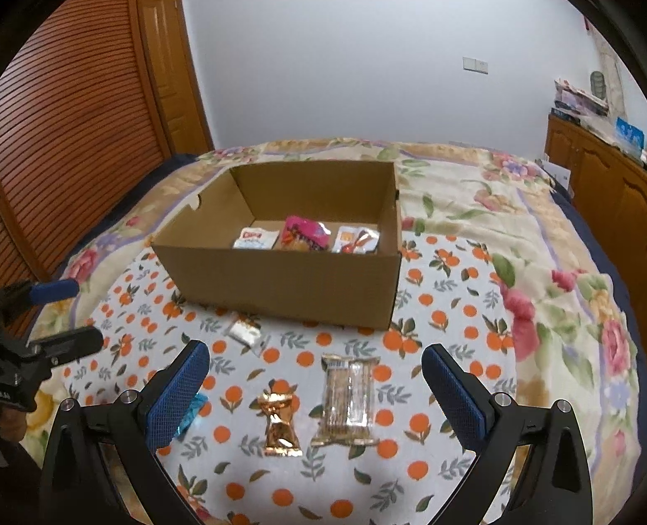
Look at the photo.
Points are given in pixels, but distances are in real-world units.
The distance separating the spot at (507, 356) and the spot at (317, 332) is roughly 0.250 meters.
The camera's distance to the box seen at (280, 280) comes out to 0.270 meters.
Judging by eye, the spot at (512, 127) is 1.203 meters from the camera.
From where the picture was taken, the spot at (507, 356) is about 0.240 meters away.
